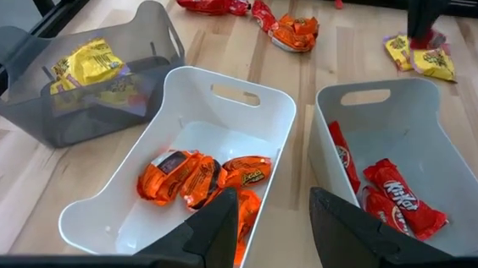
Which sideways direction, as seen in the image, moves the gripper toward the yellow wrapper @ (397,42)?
Right.
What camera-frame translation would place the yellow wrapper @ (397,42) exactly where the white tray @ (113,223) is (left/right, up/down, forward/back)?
Left 365 mm; down 242 mm; back 180 mm.
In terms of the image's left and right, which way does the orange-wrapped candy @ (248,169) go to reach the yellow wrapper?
Right.
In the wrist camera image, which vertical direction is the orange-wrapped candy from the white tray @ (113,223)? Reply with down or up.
Up.
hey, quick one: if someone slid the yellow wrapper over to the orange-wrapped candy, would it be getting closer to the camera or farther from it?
Closer.
